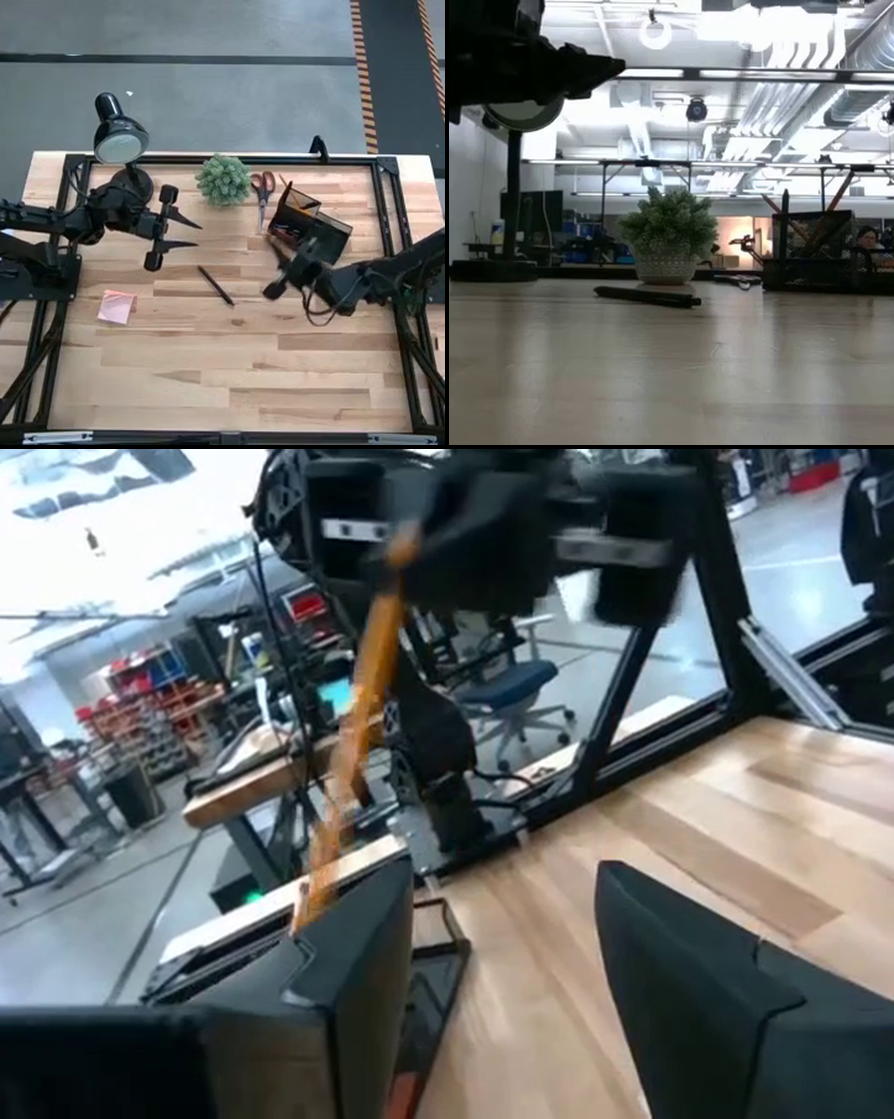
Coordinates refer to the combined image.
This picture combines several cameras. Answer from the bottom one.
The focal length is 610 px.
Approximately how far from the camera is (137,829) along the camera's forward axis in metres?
5.410

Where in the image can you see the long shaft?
(328, 822)

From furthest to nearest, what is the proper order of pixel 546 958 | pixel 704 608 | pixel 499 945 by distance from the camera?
pixel 704 608 → pixel 499 945 → pixel 546 958

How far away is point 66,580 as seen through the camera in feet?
15.423

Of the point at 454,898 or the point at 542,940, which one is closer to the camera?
the point at 542,940

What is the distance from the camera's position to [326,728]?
1671 millimetres

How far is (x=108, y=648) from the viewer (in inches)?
194.53

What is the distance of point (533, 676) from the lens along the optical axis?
3.022m

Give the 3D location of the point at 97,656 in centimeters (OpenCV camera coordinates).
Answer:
(-282.6, -103.2, 493.7)

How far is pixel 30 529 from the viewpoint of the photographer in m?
4.509

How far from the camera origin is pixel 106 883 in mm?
4412

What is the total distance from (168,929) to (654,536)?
11.180 feet

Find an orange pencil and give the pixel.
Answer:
(365, 698)

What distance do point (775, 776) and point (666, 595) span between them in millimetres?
361

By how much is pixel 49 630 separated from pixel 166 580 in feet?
3.216

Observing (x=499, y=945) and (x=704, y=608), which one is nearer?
(x=499, y=945)

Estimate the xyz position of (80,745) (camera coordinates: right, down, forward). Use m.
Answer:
(-3.022, -0.314, 5.035)

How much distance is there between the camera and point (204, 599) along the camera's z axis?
196.56 inches

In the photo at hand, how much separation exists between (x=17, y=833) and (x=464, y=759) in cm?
549.3
